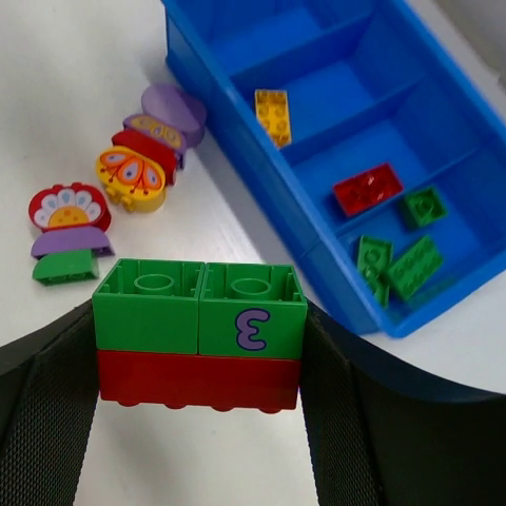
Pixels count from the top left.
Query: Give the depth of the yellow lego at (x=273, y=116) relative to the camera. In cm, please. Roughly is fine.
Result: 39 centimeters
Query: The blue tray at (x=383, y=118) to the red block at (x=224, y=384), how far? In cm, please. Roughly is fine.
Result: 39 centimeters
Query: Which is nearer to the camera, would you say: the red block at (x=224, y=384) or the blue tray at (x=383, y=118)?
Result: the red block
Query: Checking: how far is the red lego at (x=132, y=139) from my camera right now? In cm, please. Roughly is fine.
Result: 37 centimeters
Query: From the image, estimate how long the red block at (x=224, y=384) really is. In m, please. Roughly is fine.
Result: 0.06 meters
